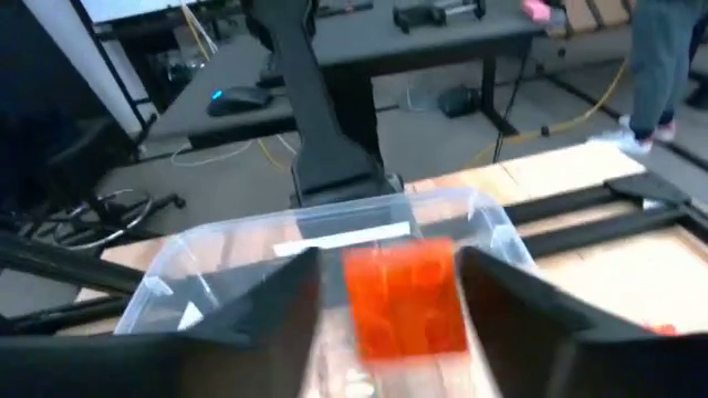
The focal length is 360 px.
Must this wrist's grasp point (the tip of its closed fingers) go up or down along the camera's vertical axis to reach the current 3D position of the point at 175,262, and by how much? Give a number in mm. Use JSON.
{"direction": "down", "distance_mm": 29}

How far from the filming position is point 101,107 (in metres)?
2.514

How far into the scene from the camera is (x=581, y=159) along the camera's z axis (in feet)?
1.663

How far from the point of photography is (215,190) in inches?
83.51

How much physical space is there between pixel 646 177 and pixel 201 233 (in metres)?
0.498

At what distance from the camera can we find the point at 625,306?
1.090ft

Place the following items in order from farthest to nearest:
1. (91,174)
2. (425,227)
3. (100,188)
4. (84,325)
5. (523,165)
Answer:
1. (100,188)
2. (91,174)
3. (523,165)
4. (84,325)
5. (425,227)

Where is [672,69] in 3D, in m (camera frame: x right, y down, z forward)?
(1.460, -0.610, 1.669)

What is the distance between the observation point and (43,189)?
4.896 ft

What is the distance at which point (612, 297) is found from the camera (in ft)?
1.120

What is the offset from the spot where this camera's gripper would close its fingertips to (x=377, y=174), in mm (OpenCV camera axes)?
(4, -40, 202)

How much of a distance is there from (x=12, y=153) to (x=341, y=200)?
1595 mm

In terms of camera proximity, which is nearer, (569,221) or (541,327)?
(541,327)

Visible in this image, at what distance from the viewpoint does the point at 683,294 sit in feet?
1.092

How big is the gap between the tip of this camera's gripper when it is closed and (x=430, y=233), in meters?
0.171

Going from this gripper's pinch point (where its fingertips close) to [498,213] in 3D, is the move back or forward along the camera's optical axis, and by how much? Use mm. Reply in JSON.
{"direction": "forward", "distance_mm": 137}

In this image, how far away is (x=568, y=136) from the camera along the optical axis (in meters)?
2.049

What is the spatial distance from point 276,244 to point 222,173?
2163 millimetres

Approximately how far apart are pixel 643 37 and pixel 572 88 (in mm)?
810

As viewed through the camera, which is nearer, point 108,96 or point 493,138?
point 493,138

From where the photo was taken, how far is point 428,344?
9.8 cm

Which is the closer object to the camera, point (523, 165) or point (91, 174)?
point (523, 165)

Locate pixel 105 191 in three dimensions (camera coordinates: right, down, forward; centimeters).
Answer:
(-166.9, -4.7, 233.0)

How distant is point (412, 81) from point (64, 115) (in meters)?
2.384

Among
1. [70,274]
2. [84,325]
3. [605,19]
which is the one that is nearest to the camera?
[70,274]

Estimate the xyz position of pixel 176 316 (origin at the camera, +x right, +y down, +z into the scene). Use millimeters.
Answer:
(-131, 84, 254)

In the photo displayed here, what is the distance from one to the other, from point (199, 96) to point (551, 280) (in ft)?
2.459
